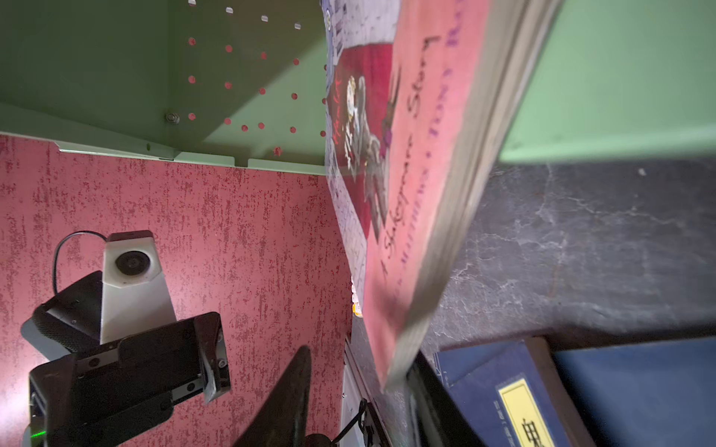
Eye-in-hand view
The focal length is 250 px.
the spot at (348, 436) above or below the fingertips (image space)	Below
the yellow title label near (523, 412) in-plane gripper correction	Right 4 inches, down 3 inches
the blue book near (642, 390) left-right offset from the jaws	Right 5 inches
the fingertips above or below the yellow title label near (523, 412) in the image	Above
